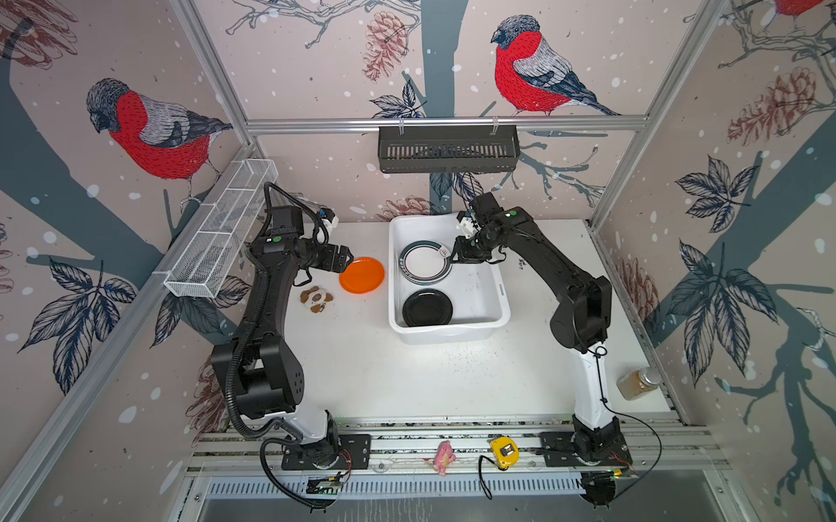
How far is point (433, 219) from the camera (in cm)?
106.6
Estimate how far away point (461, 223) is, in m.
0.871
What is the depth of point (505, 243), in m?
0.693
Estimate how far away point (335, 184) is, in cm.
113.8
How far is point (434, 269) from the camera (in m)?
1.061
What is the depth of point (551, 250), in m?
0.621
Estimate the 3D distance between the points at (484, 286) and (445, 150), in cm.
47.0
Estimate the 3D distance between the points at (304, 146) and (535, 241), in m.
0.791
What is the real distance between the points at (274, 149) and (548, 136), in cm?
88.6
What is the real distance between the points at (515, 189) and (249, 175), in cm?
88.4
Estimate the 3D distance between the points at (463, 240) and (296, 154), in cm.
63.6
